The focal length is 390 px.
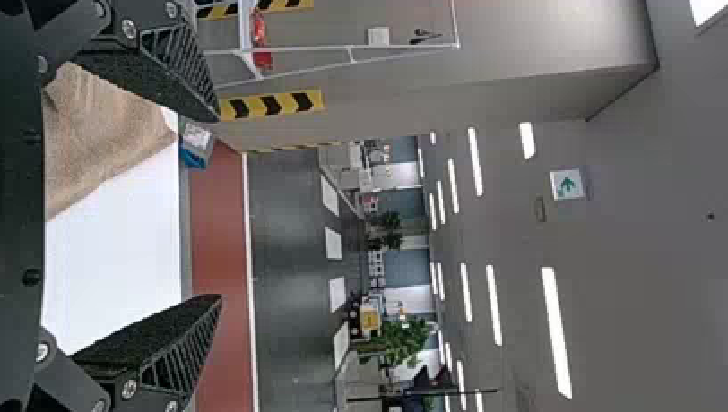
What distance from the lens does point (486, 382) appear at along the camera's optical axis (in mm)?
7279

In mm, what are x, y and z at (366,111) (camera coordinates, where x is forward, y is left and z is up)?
(2435, -17, 589)

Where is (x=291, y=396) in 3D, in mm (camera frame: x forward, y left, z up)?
(3844, 718, -1889)

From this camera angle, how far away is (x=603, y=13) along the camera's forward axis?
2179mm

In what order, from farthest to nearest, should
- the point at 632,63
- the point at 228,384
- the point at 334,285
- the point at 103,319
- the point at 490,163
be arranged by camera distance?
the point at 334,285 > the point at 490,163 > the point at 228,384 > the point at 632,63 > the point at 103,319

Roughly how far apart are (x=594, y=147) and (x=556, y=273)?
1406mm

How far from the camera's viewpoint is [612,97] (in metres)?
2.509

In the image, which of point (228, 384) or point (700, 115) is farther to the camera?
point (228, 384)

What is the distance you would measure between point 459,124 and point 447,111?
0.960 ft

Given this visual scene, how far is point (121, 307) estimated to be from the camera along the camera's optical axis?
17.99 inches

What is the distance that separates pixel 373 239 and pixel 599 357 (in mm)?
8765

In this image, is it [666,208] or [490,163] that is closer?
[666,208]

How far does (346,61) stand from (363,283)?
32.446 feet

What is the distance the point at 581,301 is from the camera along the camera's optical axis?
325.4 cm

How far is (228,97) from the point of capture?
227.6cm

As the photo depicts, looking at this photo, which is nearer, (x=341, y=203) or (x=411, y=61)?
(x=411, y=61)

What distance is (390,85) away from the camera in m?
2.217

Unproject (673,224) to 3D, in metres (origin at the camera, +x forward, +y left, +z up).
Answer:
(2.115, -1.717, -0.104)

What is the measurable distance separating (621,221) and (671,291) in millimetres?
568

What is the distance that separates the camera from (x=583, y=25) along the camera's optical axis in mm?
2176

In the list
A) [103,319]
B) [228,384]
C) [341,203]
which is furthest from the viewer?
[341,203]

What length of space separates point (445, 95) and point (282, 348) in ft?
9.108

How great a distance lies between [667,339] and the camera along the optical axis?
7.357 ft
